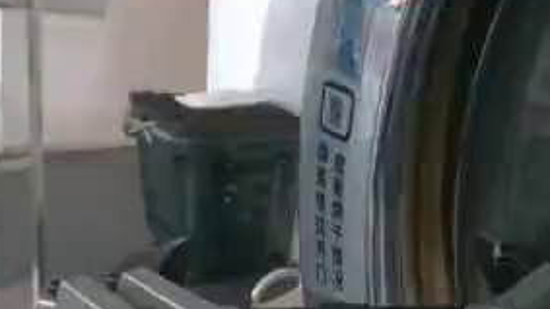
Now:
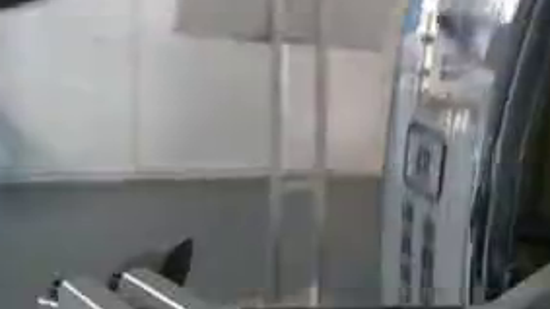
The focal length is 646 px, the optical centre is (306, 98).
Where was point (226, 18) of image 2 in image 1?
out of view
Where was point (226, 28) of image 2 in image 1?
out of view
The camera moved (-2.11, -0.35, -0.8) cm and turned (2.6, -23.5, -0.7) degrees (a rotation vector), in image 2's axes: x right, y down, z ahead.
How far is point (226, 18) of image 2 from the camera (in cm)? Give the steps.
Same point in image 1: out of view, so can't triangulate
Estimated depth ≈ 127.9 cm
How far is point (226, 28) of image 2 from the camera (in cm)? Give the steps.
Same point in image 1: out of view, so can't triangulate
Estimated depth ≈ 128.4 cm
